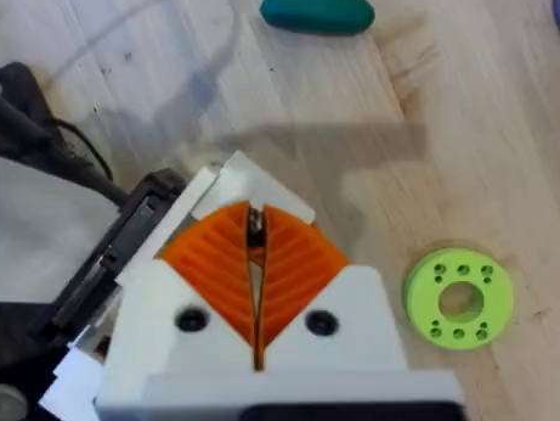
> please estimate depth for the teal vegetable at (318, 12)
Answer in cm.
The camera is 35.3 centimetres from the teal vegetable at (318, 12).
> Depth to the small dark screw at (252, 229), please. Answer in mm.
Its depth is about 161 millimetres.
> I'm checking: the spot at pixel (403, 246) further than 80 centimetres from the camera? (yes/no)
No.
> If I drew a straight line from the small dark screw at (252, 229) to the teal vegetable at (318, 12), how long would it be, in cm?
Looks like 25.6 centimetres.
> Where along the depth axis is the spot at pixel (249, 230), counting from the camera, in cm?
15.9 centimetres, roughly.
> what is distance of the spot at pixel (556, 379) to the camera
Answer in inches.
Close to 16.6 inches.
